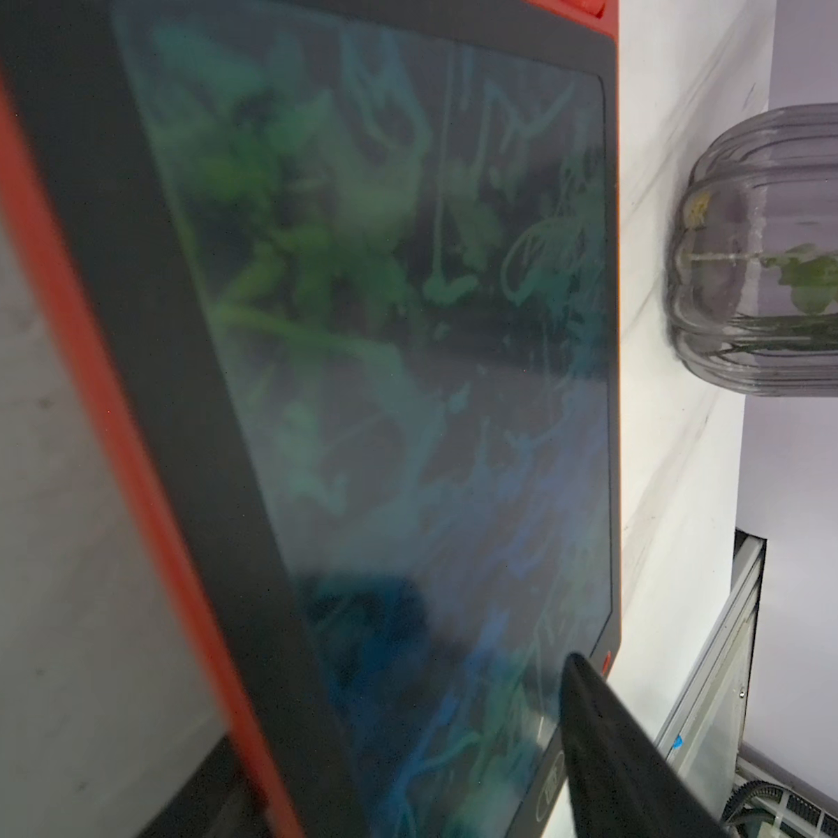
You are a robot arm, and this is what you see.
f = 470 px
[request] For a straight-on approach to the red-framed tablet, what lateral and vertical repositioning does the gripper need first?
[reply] Left: 8 mm, then up: 88 mm.
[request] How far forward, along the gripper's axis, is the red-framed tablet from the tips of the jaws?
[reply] 11 mm.
